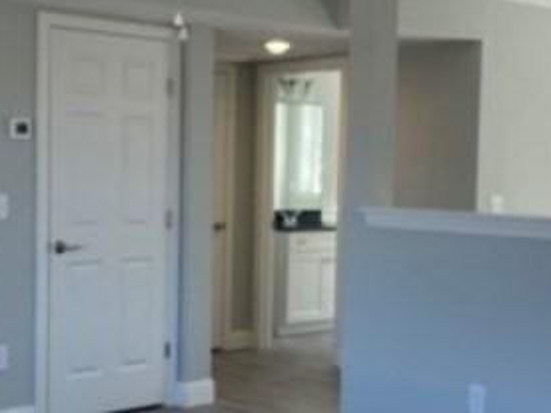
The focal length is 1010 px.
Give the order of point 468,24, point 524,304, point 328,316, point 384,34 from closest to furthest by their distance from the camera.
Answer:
point 524,304 → point 384,34 → point 468,24 → point 328,316

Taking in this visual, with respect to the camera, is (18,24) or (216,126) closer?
(18,24)

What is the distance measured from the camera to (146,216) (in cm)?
552

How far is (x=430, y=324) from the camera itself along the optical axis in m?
4.52

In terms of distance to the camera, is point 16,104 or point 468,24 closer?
point 16,104

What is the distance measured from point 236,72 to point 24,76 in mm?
2838

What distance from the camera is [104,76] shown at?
5.27 meters

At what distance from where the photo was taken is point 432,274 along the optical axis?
4513mm

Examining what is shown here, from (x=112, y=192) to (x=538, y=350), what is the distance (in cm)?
239

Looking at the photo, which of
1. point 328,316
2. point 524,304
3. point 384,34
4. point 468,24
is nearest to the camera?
point 524,304

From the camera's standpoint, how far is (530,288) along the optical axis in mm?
4136

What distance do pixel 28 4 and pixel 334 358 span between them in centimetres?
343

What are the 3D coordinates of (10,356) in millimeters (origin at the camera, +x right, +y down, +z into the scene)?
(-1317, 745, 4982)

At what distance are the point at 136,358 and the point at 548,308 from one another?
240 cm

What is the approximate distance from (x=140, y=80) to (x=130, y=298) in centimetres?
118

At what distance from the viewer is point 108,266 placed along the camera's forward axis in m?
5.36

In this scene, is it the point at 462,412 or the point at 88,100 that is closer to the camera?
the point at 462,412

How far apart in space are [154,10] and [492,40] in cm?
247

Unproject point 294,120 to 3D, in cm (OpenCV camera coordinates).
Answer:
(15, -67, 788)

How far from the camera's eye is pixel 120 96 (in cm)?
535

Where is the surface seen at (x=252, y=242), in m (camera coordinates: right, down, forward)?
(-0.17, 0.27, 7.61)

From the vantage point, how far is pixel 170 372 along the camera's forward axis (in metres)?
5.68

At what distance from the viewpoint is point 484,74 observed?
6554 mm
